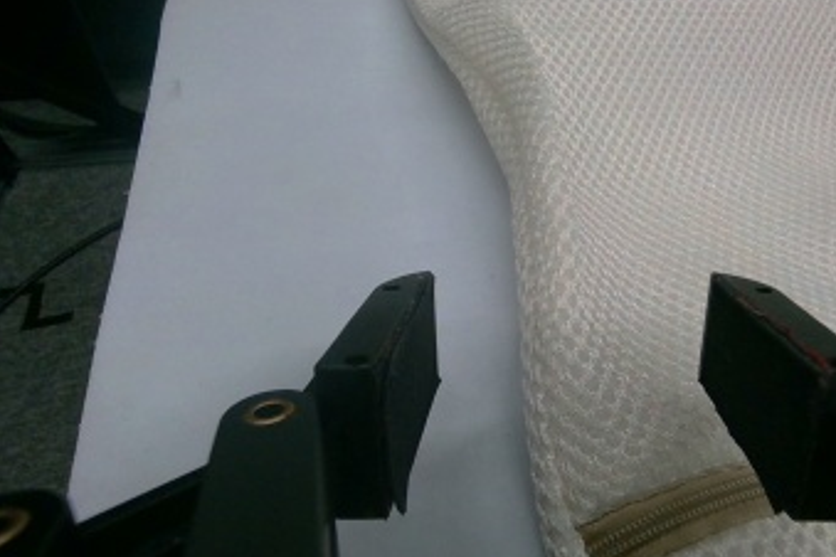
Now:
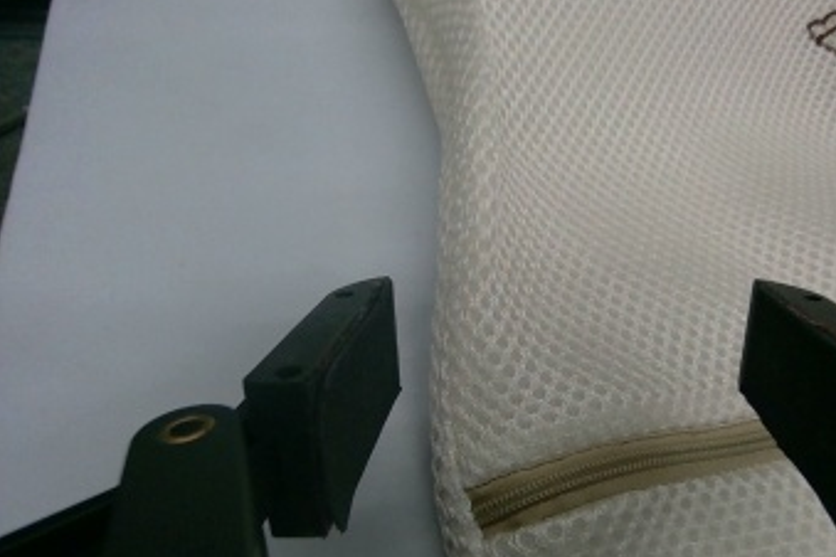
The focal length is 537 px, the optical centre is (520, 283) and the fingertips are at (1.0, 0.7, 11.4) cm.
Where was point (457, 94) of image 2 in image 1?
[523, 137]
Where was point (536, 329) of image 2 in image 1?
[630, 355]
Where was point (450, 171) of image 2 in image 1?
[523, 209]
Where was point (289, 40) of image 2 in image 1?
[358, 111]
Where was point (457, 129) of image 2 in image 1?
[527, 168]
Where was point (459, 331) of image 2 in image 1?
[553, 360]
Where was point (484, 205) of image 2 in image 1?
[564, 236]
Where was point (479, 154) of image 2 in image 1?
[553, 187]
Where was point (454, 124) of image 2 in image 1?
[524, 164]
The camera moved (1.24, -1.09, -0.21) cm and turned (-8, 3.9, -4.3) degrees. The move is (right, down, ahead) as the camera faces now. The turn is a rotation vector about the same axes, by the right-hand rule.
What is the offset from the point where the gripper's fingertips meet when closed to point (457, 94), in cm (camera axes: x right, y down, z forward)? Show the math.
Match in image 1: (523, 137)
Lens distortion: small
With the camera's turn undone = (523, 137) rotated by (8, -3.9, 4.3) degrees = (500, 52)
Shift in x = 500 - 457 = 43 px
Pixels from centre = 500 - 520 = -20 px
Depth = (focal length * move right - pixels from centre * move ahead) / shift = (537 * 1.24 - (-20) * (-0.21)) / 43 = (665.88 - 4.2) / 43 = 661.68 / 43 = 15.4 cm
Right of the camera = (x - centre x) * depth / focal length = (457 - 520) * 15.4 / 537 = -1.8 cm
Down from the camera = (y - centre y) * depth / focal length = (94 - 283) * 15.4 / 537 = -5.4 cm
From the fingertips = (right, down, depth) - fingertips = (-1.8, -5.4, 15.4) - (1.0, 0.7, 11.4) = (-2.8, -6.1, 4.0) cm
Between the fingers? no
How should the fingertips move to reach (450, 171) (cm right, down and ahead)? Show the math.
Match in image 1: (523, 209)
Lens distortion: small
With the camera's turn undone = (523, 209) rotated by (8, -3.9, 4.3) degrees = (495, 129)
Shift in x = 495 - 450 = 45 px
Pixels from centre = 495 - 520 = -25 px
Depth = (focal length * move right - pixels from centre * move ahead) / shift = (537 * 1.24 - (-25) * (-0.21)) / 45 = (665.88 - 5.25) / 45 = 660.63 / 45 = 14.7 cm
Right of the camera = (x - centre x) * depth / focal length = (450 - 520) * 14.7 / 537 = -1.9 cm
Down from the camera = (y - centre y) * depth / focal length = (171 - 283) * 14.7 / 537 = -3.1 cm
From the fingertips = (right, down, depth) - fingertips = (-1.9, -3.1, 14.7) - (1.0, 0.7, 11.4) = (-2.9, -3.8, 3.3) cm
Between the fingers? no
